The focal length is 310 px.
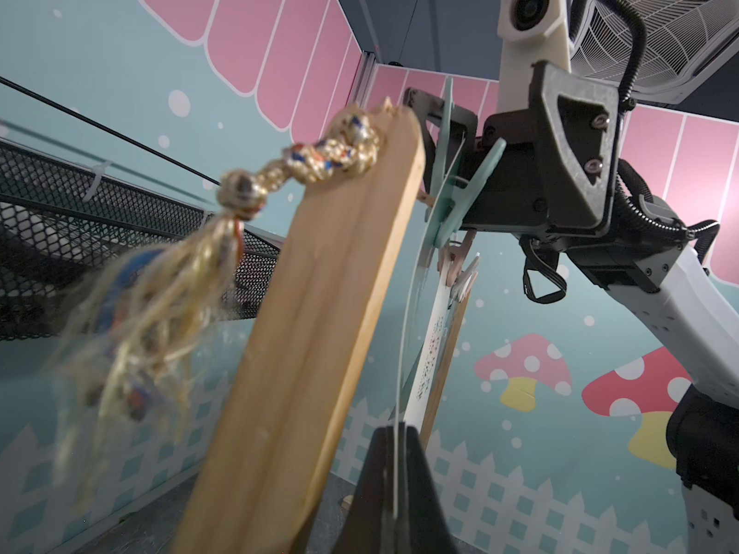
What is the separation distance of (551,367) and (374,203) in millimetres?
706

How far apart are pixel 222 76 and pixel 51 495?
561 mm

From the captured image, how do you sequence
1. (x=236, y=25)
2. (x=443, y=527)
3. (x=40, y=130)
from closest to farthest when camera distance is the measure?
(x=443, y=527) → (x=40, y=130) → (x=236, y=25)

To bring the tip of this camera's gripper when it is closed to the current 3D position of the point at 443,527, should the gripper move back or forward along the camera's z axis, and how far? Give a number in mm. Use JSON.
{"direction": "back", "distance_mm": 37}

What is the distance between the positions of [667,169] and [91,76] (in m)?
0.933

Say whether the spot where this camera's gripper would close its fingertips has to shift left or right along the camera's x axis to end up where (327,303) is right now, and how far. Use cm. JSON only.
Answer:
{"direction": "left", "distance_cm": 1.8}

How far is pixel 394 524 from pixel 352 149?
0.080 m

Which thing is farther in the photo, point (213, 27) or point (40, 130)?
point (213, 27)

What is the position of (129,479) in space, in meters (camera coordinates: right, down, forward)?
(-0.374, 0.297, 0.523)

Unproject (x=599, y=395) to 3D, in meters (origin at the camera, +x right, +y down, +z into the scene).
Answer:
(0.474, 0.227, 0.607)

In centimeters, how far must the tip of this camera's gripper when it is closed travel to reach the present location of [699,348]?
31.0

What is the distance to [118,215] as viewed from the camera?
0.354 meters

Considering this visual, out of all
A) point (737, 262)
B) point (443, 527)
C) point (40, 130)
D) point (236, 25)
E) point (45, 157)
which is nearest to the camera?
point (443, 527)

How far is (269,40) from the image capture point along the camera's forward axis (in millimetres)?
523

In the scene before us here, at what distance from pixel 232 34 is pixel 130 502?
0.702 m

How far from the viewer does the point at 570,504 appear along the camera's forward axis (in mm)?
611

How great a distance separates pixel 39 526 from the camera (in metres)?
0.418

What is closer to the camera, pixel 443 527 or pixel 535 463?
pixel 443 527

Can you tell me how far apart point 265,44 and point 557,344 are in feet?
2.509

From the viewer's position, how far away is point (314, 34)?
611 mm

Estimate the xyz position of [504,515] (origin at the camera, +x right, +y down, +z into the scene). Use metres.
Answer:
(0.287, 0.471, 0.645)

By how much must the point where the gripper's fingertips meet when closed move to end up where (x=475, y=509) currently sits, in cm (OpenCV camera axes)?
(22.3, 42.0, 56.6)

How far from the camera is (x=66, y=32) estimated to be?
1.006ft

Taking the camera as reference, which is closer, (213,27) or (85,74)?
(85,74)

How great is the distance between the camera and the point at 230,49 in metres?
0.466

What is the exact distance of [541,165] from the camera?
128 mm

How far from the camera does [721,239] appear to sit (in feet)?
1.820
